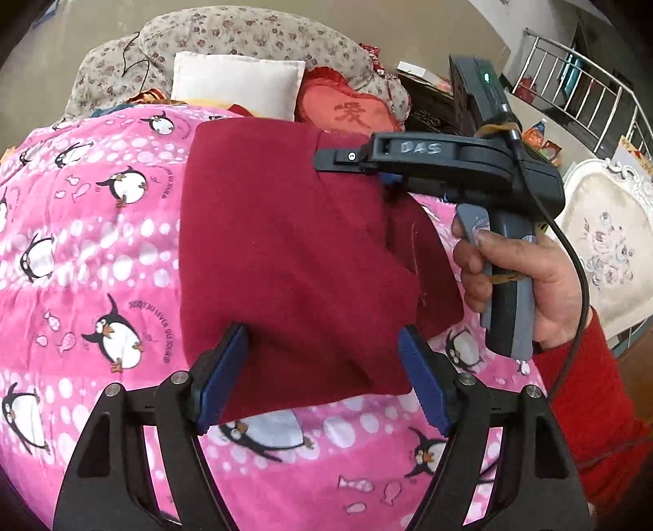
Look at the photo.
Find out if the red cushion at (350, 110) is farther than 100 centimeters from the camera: No
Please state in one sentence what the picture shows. A person's hand holds a black and grey gripper device over a folded dark red garment lying on a pink penguin-patterned cover.
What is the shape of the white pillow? Roughly rectangular
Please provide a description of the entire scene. A dark red garment lies folded on a bright pink cover decorated with penguins, fish and pale spots, while a hand in a red sleeve holds a gripper device above it. Behind the cover are a white pillow, a reddish cushion and a floral-patterned padded backrest. On the right, there are a metal railing, some colourful packets and an ornate cream panel with a floral motif.
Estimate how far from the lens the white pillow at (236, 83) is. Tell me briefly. Around 52.5 centimeters.
